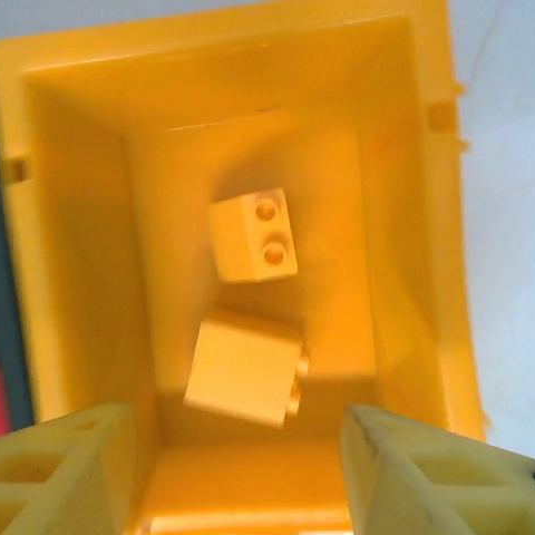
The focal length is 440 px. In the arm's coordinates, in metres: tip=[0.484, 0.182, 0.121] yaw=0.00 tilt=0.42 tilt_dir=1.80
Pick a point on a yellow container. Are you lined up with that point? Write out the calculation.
Yellow container: pixel (75, 224)
Going straight down, the gripper lands at: (257, 348)
Gap right in the picture ≈ -0.057 m
Gap up in the picture ≈ 0.044 m
Picture right, in the arm's axes = (cos(yaw), sin(yaw)) = (cos(0.00), sin(0.00)) = (1.000, 0.000)
Picture up, in the arm's axes = (-sin(yaw), cos(yaw)) = (0.000, 1.000)
Move = gap right × picture right + gap up × picture up = -0.057 × (1.000, 0.000) + 0.044 × (0.000, 1.000) = (-0.057, 0.044) m
Goal = tip + move = (0.484, 0.182) + (-0.057, 0.044) = (0.427, 0.226) m
Distance to move = √((-0.057)² + 0.044²) = 0.072 m
Lined up (within 0.02 m)? 0.072 ≥ 0.02, so no
